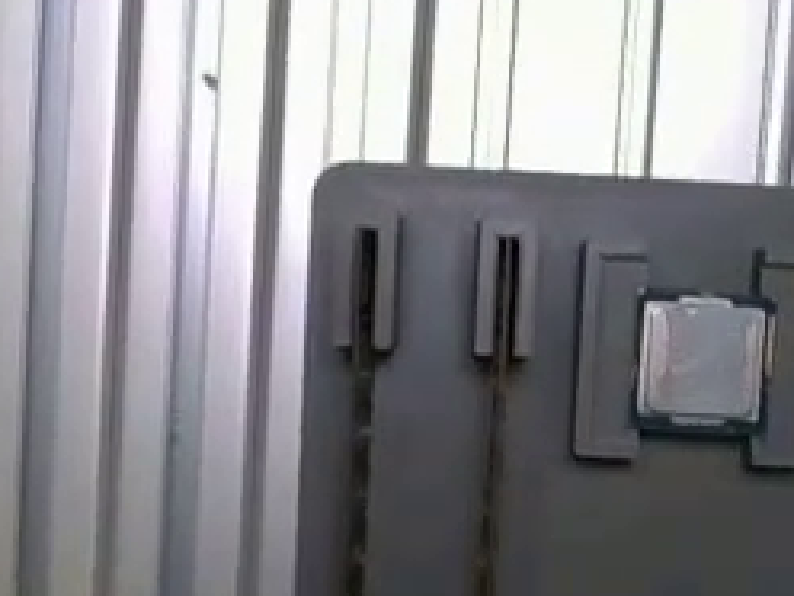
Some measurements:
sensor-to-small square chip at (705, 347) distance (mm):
330
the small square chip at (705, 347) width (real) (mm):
33
